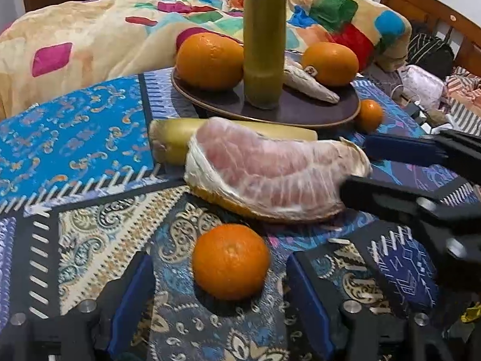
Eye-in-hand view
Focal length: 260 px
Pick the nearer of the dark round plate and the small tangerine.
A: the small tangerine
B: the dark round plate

A

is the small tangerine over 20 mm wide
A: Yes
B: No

A

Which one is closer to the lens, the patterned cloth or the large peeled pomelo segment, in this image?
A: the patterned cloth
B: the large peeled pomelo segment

B

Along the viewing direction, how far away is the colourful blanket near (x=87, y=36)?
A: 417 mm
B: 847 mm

A

